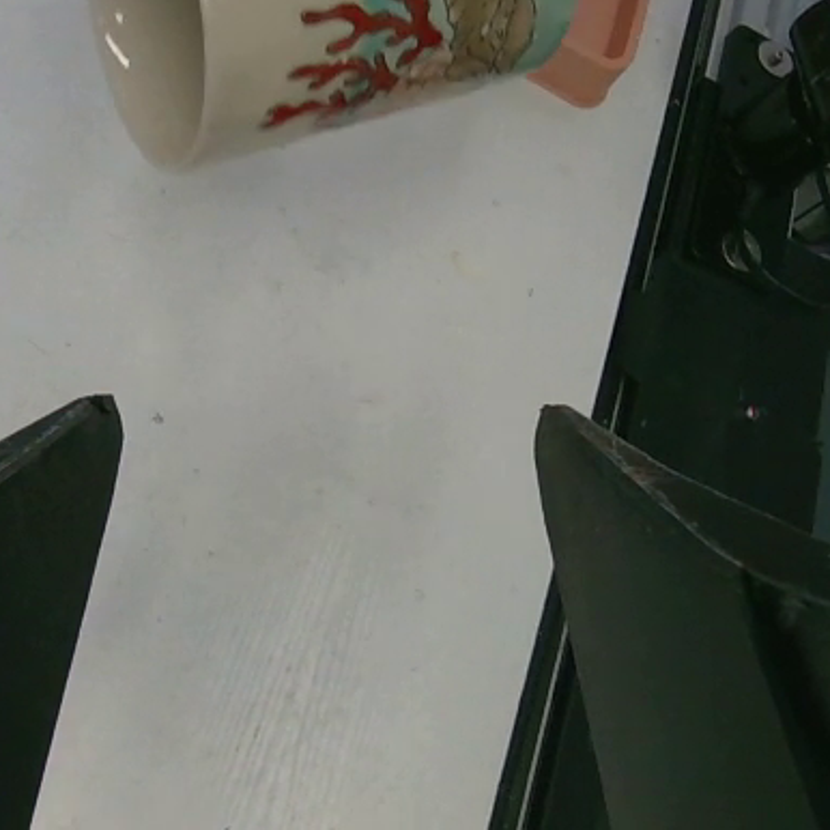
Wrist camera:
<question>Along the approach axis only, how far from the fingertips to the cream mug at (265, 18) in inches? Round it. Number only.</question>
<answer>4</answer>
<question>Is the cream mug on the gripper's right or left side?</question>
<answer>left</answer>
